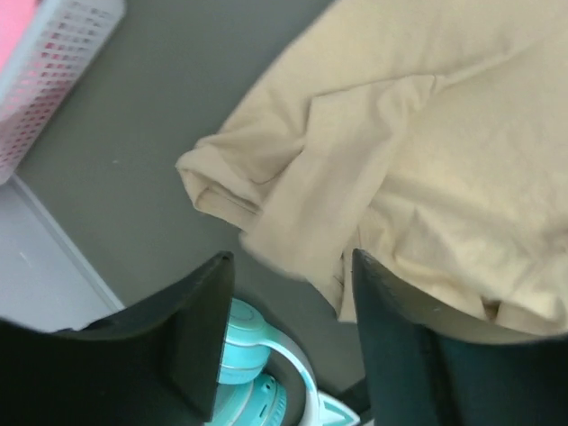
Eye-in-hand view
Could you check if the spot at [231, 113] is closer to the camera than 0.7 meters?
Yes.
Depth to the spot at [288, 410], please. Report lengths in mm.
Roughly 365 millimeters.
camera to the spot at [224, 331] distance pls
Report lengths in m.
I'd say 0.134 meters.
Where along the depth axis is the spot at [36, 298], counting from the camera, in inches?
The spot at [36, 298] sits about 16.5 inches away.
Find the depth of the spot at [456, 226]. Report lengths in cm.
The spot at [456, 226] sits about 30.3 centimeters away.
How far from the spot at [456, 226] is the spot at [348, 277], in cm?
Just about 10.6 centimeters.
